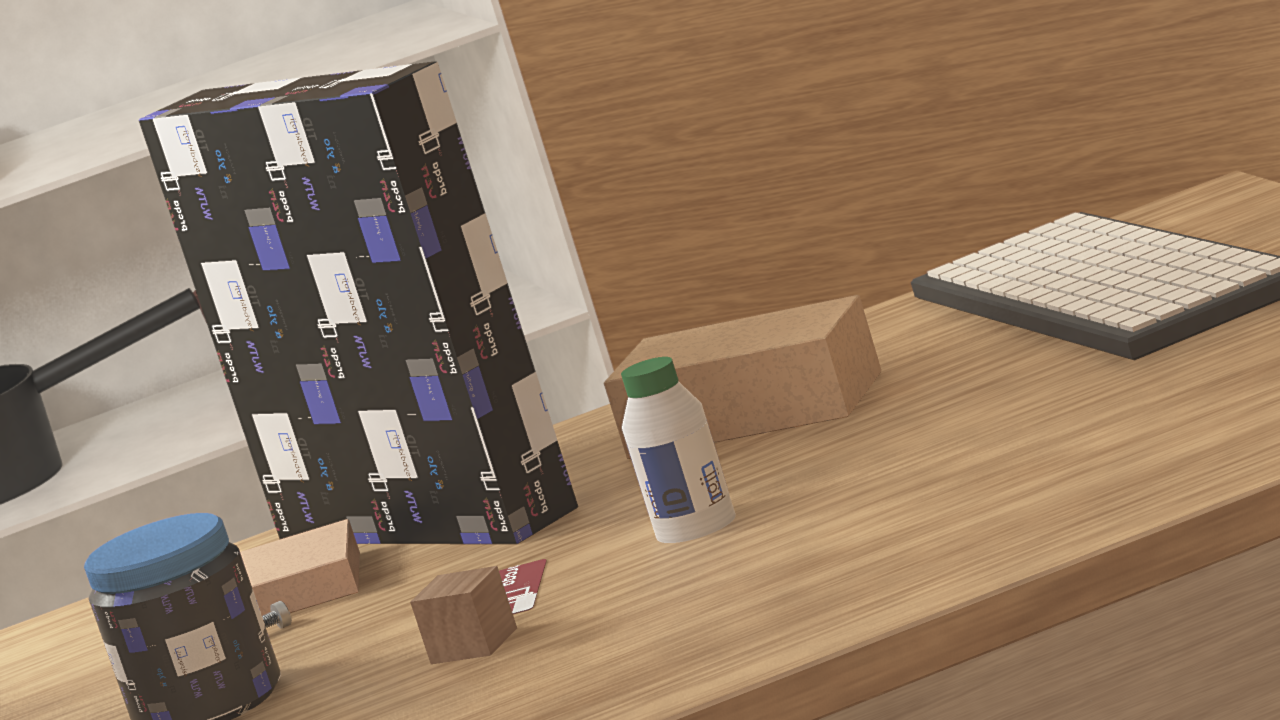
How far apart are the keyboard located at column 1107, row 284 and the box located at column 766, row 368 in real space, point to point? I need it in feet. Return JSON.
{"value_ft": 0.7}
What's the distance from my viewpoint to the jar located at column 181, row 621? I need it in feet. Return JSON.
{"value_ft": 7.3}
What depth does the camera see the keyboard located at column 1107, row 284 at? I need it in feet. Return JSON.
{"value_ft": 8.2}
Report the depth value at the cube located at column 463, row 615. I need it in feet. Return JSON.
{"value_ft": 7.3}
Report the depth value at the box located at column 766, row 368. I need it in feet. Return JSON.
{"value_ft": 8.1}
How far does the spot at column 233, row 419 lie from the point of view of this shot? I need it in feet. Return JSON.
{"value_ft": 12.6}
